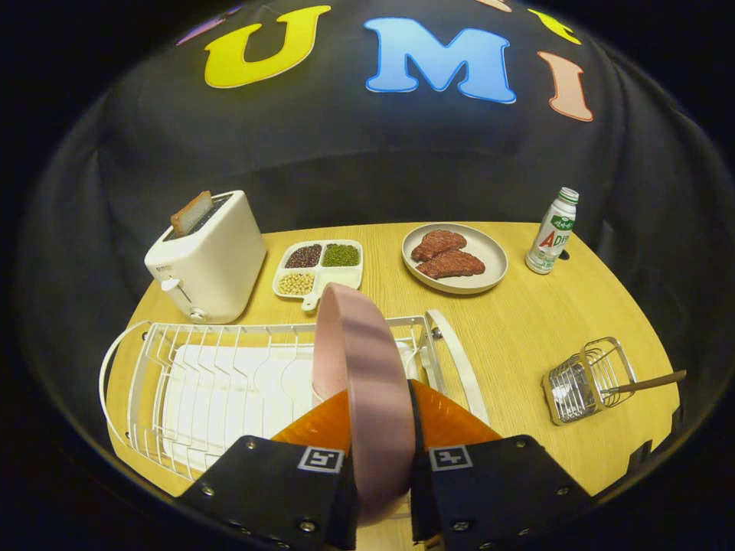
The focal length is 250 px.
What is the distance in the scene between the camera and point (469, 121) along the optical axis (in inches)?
17.62

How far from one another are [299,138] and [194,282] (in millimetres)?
406

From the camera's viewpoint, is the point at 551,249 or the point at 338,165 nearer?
the point at 551,249

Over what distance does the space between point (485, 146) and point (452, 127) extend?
10.1 centimetres

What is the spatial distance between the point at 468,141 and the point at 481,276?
15.11 inches

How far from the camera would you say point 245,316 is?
0.374m

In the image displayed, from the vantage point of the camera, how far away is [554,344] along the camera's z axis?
28.5 cm

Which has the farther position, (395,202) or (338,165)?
(395,202)

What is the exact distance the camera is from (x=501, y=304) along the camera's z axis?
1.179ft

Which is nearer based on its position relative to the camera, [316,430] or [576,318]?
[316,430]

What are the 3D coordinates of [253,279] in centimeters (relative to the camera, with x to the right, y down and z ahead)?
(-20.4, 0.7, 41.4)

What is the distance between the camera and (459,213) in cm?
62.2

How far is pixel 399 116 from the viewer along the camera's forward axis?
44.7cm

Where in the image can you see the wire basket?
(585,383)

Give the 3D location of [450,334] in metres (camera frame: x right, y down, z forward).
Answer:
(0.070, 0.058, 0.199)

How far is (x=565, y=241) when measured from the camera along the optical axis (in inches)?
13.56

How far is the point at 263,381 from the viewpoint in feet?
0.916

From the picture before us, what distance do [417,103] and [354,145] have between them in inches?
7.34
